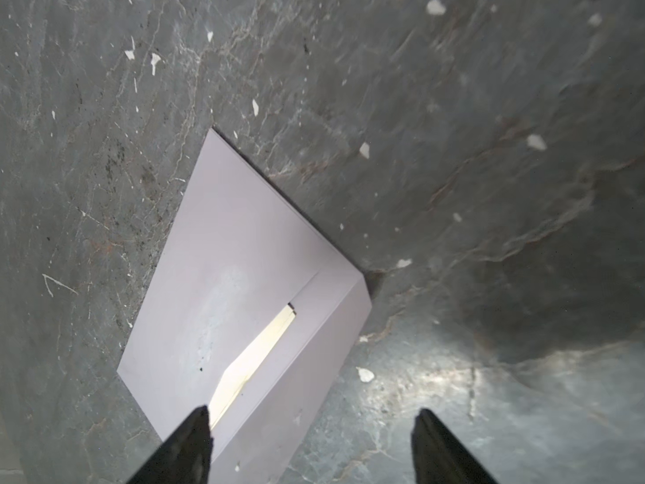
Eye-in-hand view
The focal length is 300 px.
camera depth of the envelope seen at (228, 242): 16.8 cm
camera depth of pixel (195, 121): 16.9 cm
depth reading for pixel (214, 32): 15.4 cm
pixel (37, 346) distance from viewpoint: 33.1 cm
